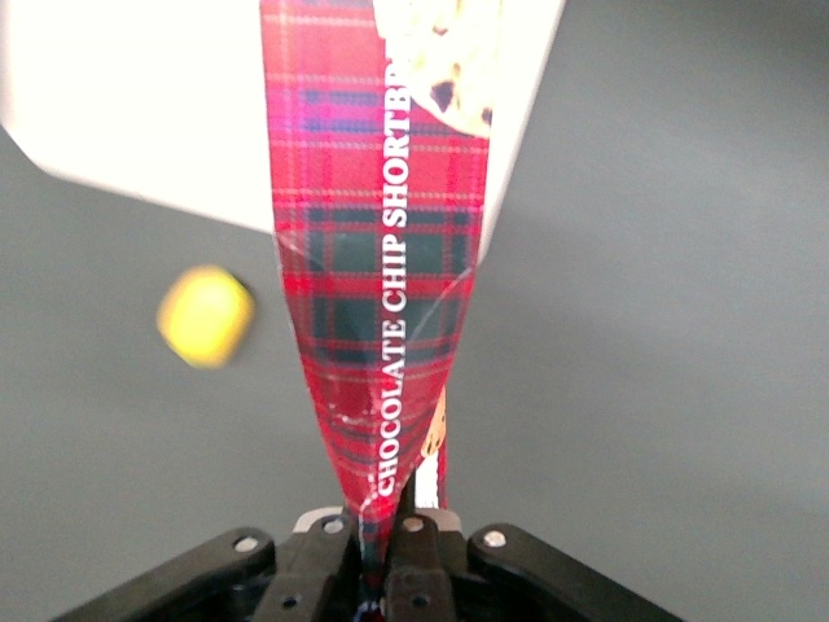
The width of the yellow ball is 7.1 centimetres.
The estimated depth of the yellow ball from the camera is 38.9 centimetres.
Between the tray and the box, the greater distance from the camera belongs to the tray.
